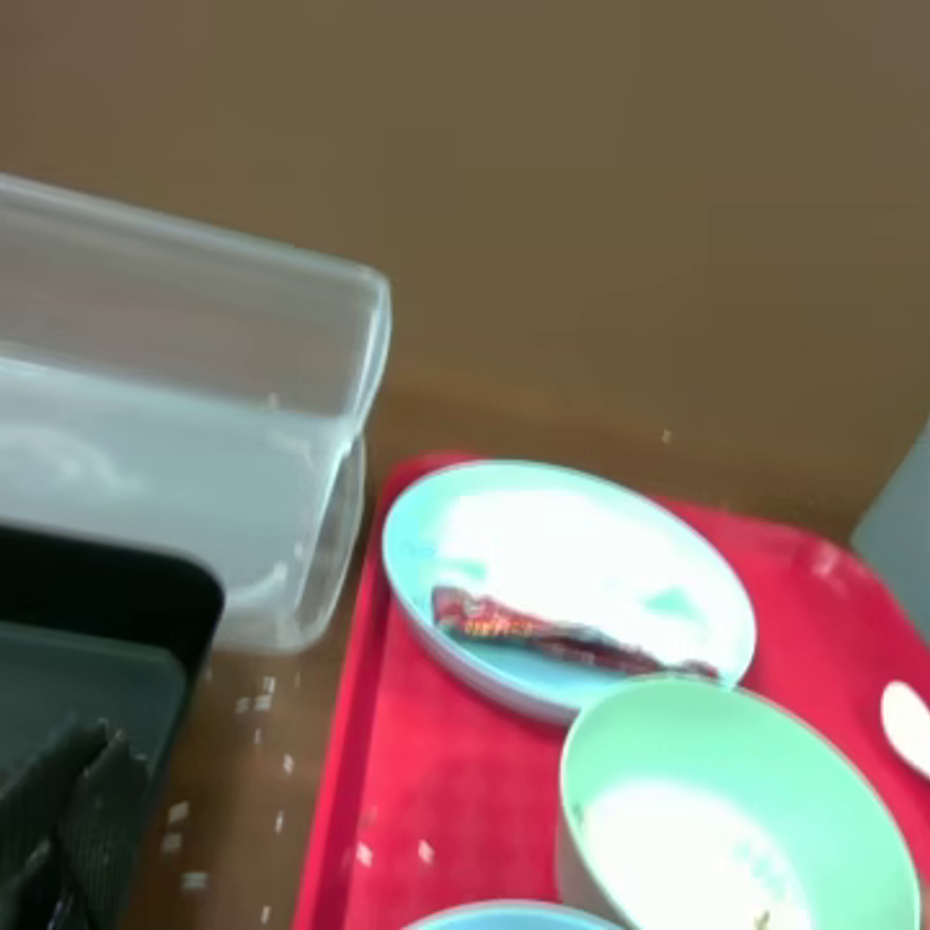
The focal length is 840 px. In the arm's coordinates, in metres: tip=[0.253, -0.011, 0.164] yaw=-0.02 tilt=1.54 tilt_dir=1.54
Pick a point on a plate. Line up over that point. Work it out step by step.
Plate: at (572, 582)
Where the gripper would land: below the image
Offset right in the image ≈ 0.065 m
Offset up in the image ≈ 0.282 m
Image right, in the arm's axes = (cos(yaw), sin(yaw)) = (cos(-0.02), sin(-0.02)) = (1.000, -0.020)
Image up, in the arm's axes = (-sin(yaw), cos(yaw)) = (0.020, 1.000)
Move = offset right · image right + offset up · image up = 0.065 · (1.000, -0.020) + 0.282 · (0.020, 1.000) = (0.071, 0.281) m
New position = tip + move = (0.253, -0.011) + (0.071, 0.281) = (0.324, 0.270) m
Length of the move = √(0.071² + 0.281²) = 0.290 m
Lined up to begin with (within 0.02 m)? 0.290 ≥ 0.02, so no
